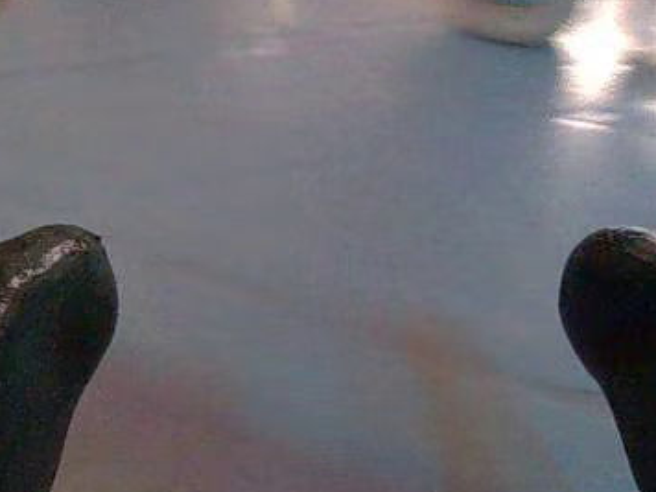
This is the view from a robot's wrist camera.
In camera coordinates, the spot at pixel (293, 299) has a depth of 175 millimetres.
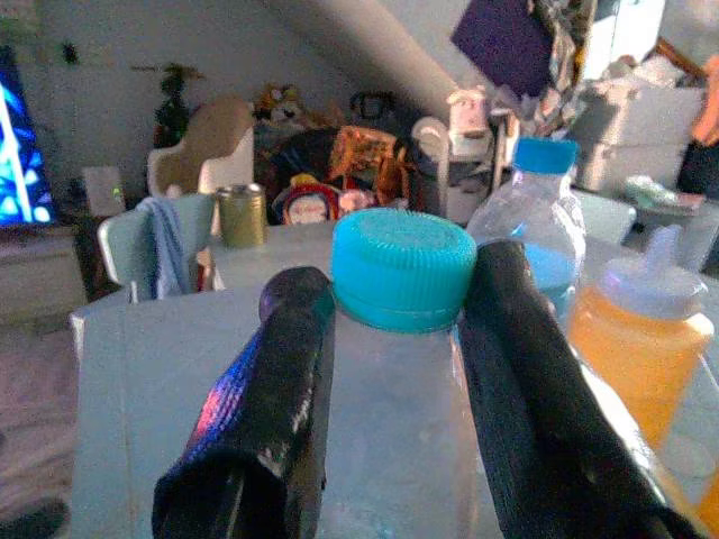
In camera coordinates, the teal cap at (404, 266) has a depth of 89 millimetres.
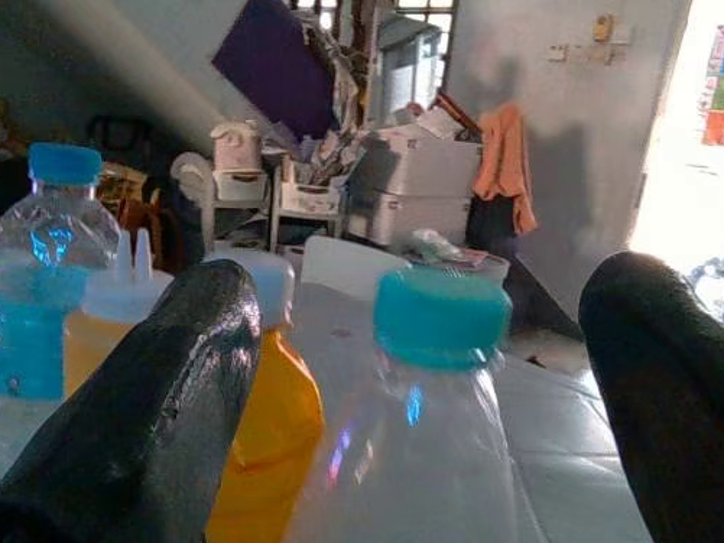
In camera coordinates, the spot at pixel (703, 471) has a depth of 66 millimetres.
